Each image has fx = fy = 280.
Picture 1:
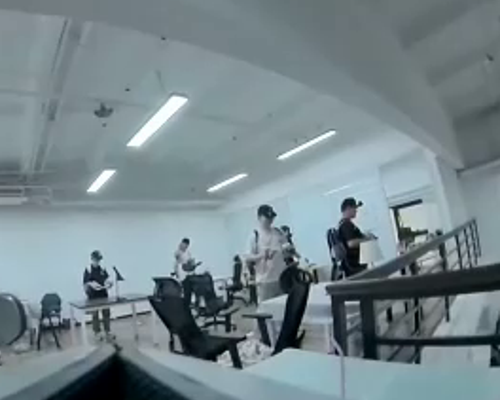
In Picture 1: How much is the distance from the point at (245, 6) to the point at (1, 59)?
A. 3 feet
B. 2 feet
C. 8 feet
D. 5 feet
C
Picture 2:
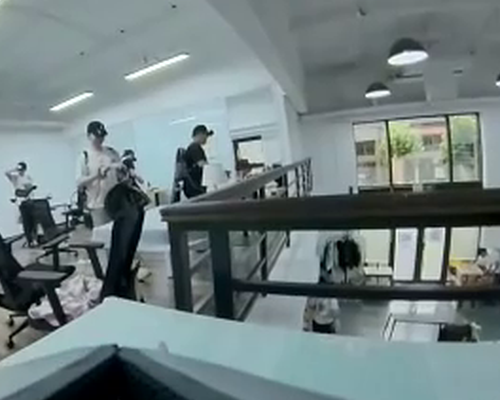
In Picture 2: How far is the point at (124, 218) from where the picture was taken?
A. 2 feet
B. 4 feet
B
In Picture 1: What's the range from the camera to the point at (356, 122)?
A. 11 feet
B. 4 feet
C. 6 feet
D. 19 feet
D
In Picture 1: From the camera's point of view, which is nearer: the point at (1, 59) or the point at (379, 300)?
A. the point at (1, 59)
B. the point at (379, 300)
B
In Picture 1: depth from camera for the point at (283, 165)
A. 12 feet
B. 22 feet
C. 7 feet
B
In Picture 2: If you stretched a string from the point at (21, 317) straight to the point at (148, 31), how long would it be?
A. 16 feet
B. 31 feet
A
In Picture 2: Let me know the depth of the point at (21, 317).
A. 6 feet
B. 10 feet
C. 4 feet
A
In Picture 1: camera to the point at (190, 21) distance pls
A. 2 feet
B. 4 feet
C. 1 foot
B
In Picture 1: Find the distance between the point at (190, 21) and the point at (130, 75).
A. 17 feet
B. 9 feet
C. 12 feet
B
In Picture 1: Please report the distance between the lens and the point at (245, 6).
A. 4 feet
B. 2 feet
A
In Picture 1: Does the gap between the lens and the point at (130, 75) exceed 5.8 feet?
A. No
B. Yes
B
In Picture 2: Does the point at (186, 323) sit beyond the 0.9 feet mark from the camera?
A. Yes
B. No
A
